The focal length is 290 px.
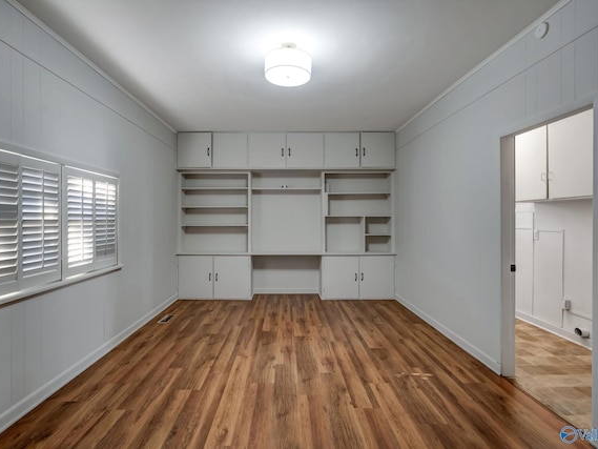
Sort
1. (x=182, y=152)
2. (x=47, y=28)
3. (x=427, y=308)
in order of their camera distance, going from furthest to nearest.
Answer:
(x=182, y=152)
(x=427, y=308)
(x=47, y=28)

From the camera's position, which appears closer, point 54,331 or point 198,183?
point 54,331

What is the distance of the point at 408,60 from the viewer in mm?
2624

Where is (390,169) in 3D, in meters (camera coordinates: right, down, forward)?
(1.49, -0.89, 4.86)

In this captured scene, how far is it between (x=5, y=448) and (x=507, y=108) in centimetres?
406

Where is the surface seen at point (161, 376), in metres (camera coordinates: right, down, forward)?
(-1.14, 1.26, 2.37)

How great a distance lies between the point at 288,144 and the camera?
468cm

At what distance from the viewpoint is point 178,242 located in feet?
15.5

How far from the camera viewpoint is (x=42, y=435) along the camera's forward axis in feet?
5.54

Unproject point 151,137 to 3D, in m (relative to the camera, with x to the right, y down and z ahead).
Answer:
(-1.93, -1.14, 3.75)

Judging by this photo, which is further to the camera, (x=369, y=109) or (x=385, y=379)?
(x=369, y=109)

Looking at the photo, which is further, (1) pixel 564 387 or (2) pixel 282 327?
(2) pixel 282 327

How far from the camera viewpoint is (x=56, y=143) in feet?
7.11

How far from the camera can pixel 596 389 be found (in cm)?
174

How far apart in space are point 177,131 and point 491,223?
437 cm

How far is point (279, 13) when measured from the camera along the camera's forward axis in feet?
6.57

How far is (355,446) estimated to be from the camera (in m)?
1.68

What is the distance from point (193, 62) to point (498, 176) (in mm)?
2799

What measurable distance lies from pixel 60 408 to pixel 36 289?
2.72ft

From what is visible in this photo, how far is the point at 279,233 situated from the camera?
5084 millimetres

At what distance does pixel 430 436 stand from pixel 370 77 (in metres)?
2.93

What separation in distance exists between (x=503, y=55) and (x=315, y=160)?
2681 millimetres

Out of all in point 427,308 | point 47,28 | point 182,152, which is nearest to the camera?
point 47,28
